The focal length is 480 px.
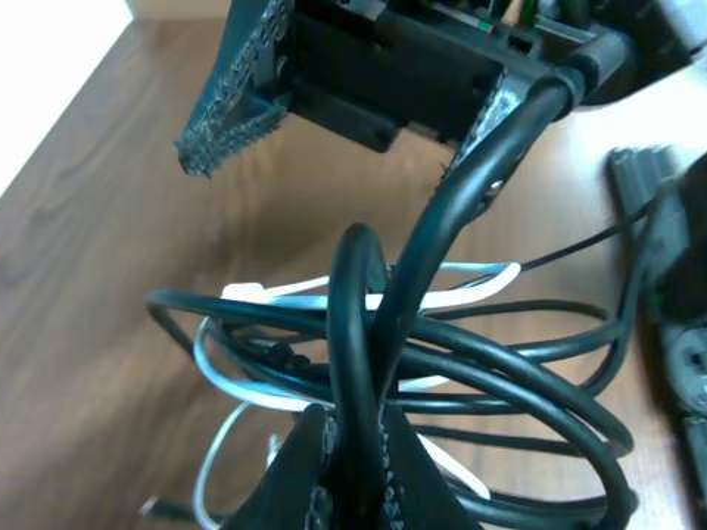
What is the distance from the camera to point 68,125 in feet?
2.250

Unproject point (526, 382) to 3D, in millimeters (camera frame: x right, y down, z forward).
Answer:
(38, 26, 104)

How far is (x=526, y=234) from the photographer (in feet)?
1.618

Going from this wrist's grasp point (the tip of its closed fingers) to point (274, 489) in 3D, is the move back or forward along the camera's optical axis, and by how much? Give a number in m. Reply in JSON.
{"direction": "back", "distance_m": 0.032}

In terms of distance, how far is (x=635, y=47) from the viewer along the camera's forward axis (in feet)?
0.703

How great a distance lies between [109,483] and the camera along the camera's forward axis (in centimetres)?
38.4

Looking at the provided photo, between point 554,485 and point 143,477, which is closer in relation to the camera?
point 554,485

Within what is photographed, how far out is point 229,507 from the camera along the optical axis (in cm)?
36.5

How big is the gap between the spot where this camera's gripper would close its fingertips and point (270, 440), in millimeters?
324

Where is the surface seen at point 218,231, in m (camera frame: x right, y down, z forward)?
(-0.150, -0.037, 0.534)

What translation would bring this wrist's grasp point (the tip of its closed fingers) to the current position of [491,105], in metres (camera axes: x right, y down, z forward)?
(0.045, -0.086, 0.060)

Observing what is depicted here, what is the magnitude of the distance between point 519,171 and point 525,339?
0.216 metres

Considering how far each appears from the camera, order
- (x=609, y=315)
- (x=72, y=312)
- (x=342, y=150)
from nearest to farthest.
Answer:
1. (x=609, y=315)
2. (x=72, y=312)
3. (x=342, y=150)

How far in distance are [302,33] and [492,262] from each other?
1.106 feet

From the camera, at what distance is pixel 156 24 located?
84.5cm

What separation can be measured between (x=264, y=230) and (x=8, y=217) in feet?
1.080

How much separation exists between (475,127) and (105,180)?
1.896ft

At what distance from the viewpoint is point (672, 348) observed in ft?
1.228

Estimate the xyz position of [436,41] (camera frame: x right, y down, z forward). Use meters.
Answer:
(0.030, -0.080, 0.170)

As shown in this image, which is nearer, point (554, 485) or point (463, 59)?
point (463, 59)

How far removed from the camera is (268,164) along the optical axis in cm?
59.4

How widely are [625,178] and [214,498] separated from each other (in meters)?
0.496

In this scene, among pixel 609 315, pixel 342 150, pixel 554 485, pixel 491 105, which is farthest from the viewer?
pixel 342 150

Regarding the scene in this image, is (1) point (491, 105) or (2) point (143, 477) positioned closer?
(1) point (491, 105)

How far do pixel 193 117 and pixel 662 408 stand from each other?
405mm

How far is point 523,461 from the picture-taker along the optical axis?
364mm

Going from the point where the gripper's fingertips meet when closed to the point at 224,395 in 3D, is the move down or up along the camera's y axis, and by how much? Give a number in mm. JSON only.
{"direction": "down", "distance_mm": 80}
